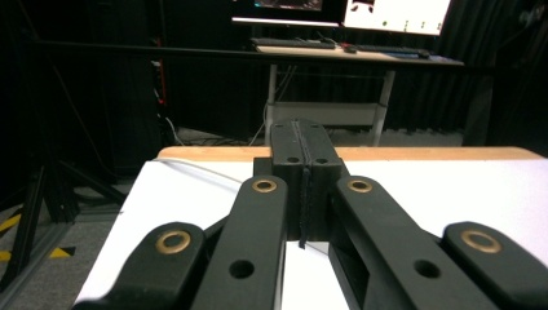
Q: The monitors at 396,14 is how far from the camera (meters)? Number only.
A: 1.66
Q: What's the range from the camera to the point at 104,168 (meters)? Number only.
A: 1.37
Q: Determine whether the point at 331,295 or the point at 509,16 is closer to the camera.
A: point at 331,295
Q: I'm wondering how far the point at 509,16 is from the monitors at 396,14. Measure in meters. Number only.
A: 1.32
Q: How far back from the lens is the point at 257,105 (meters)? Number only.
A: 2.21
